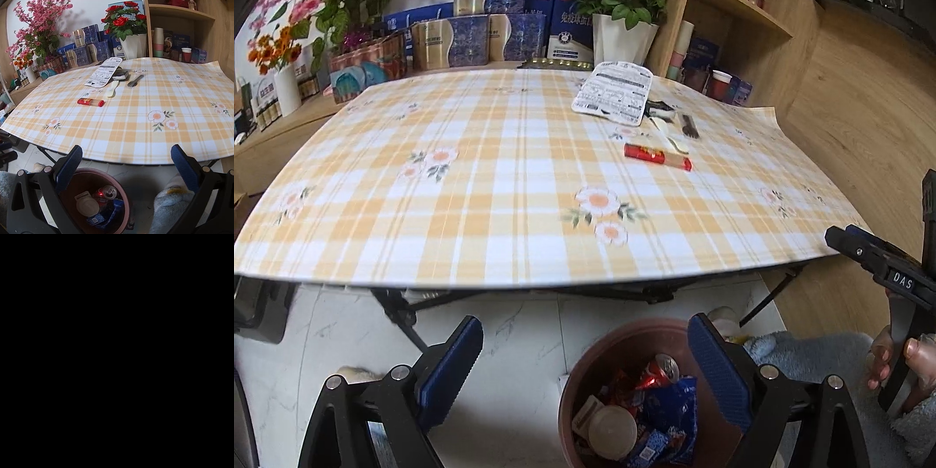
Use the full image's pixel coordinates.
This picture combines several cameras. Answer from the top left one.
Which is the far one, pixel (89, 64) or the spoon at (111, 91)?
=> pixel (89, 64)
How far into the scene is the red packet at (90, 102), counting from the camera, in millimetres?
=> 299 millimetres
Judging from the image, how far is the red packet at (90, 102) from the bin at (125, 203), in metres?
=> 0.290 metres
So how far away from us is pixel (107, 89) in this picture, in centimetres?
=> 35.6 centimetres
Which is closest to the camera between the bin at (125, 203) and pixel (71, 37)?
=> the bin at (125, 203)
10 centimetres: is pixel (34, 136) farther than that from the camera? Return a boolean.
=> true
